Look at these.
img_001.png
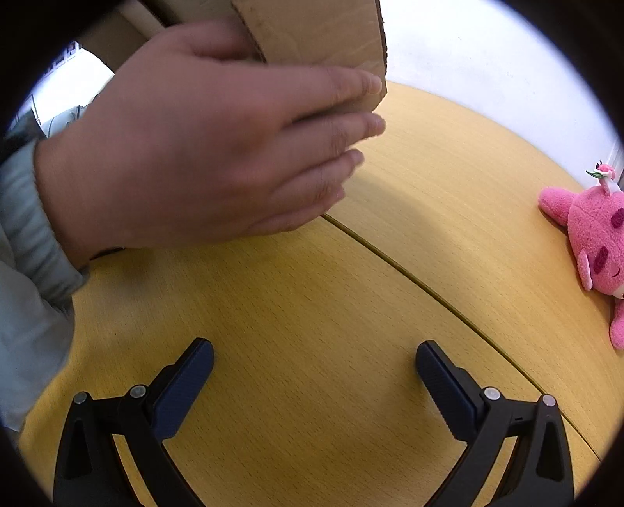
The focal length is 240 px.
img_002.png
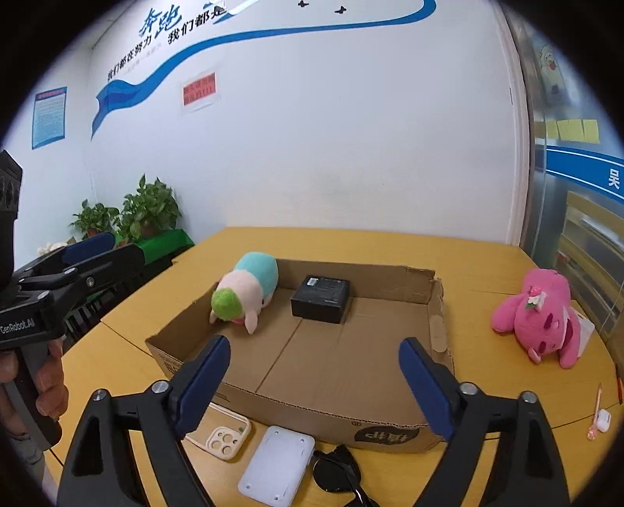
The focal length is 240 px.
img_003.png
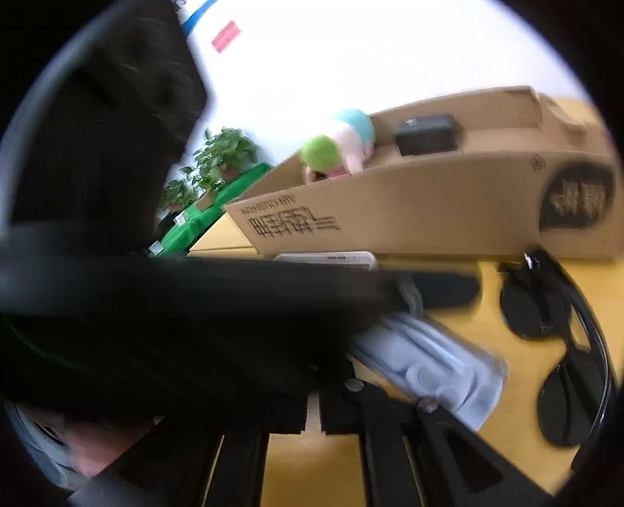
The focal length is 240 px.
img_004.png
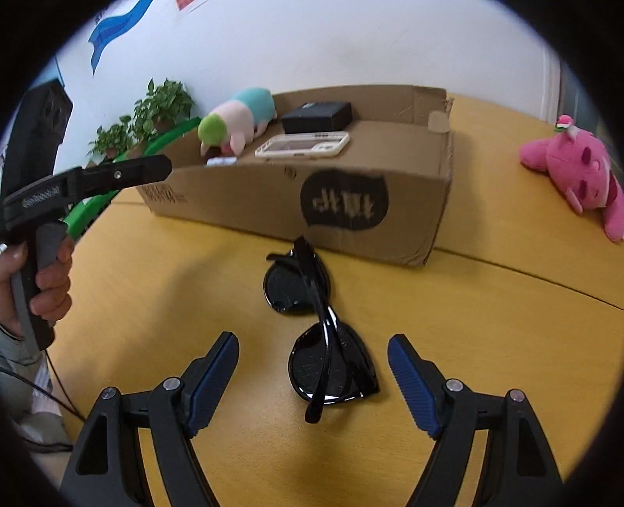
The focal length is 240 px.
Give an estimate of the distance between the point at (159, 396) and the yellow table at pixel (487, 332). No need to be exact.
About 203 millimeters

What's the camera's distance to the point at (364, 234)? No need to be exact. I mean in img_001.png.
About 161 millimeters

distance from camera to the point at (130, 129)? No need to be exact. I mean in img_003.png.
About 47 millimeters

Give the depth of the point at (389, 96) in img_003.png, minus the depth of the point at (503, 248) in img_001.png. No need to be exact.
555 millimeters

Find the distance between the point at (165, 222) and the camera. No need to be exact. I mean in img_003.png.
About 1364 millimeters

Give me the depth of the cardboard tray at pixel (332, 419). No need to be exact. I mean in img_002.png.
About 212 millimeters

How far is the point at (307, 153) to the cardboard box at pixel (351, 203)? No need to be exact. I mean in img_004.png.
About 216 millimeters

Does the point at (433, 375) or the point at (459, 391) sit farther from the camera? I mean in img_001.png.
The point at (433, 375)

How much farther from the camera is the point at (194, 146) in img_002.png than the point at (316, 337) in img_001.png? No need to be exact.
877 millimeters

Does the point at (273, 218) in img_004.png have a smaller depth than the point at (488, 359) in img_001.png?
Nope

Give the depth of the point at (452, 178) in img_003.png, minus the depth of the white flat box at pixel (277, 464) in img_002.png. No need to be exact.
-78 millimeters

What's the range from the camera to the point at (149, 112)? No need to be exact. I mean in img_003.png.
About 51 millimeters

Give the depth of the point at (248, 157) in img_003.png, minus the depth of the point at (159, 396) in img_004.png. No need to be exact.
1142 millimeters

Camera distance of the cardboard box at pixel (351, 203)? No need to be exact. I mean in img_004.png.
About 167 millimeters

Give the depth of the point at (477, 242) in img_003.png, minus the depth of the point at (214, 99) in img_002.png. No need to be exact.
-699 millimeters

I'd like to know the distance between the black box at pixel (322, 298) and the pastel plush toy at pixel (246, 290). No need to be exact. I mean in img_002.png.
About 146 millimeters

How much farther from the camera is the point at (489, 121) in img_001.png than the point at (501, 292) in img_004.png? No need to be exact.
319 millimeters

